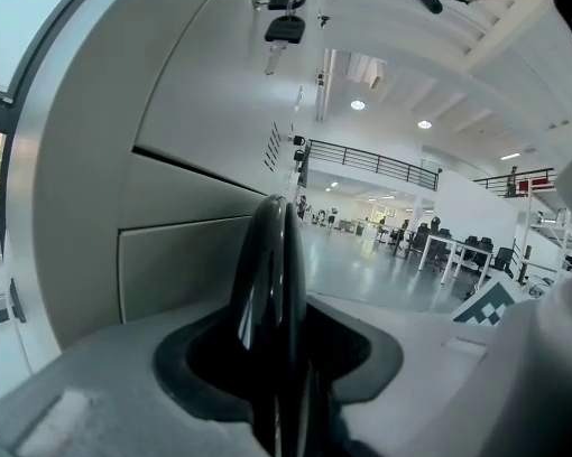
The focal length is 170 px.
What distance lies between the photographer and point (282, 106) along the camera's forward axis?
0.203 metres

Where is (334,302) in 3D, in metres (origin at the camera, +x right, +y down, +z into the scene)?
(0.398, 0.607, 1.315)

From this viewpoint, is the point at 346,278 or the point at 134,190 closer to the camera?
the point at 134,190

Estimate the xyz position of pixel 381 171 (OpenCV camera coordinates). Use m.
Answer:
(3.702, -2.100, 5.855)

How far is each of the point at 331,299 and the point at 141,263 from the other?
4.796 feet

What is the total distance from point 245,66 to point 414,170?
25.340 feet

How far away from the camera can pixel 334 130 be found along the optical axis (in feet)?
18.711

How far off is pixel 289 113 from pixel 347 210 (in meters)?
6.019

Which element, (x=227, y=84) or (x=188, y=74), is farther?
(x=227, y=84)

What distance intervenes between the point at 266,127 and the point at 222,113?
9.4 centimetres

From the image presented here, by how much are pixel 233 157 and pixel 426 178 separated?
7913 millimetres

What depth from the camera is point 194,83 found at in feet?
0.177

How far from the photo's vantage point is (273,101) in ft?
0.527

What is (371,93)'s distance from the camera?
4.481 meters

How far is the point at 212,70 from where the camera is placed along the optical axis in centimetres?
6.0

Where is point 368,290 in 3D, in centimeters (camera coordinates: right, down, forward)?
(82.8, 63.1, 159.7)

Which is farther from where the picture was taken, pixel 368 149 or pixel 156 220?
pixel 368 149

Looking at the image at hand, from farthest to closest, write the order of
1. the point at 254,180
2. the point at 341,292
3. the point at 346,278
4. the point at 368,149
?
1. the point at 368,149
2. the point at 346,278
3. the point at 341,292
4. the point at 254,180

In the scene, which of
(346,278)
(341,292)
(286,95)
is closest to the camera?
(286,95)

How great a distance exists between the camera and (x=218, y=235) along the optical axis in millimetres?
128

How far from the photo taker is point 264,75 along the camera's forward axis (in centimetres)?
11.8

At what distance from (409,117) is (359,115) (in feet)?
6.555

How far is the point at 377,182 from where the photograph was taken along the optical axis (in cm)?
568.0
